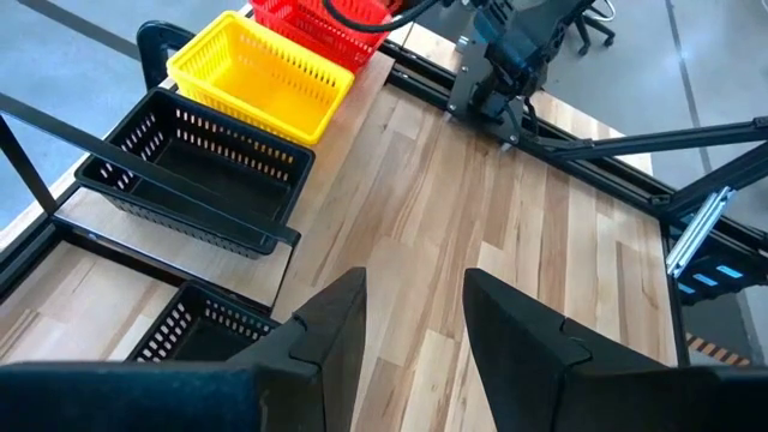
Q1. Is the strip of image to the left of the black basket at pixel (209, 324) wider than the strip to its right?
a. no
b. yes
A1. a

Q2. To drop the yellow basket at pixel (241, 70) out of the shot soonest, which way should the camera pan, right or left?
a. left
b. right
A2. b

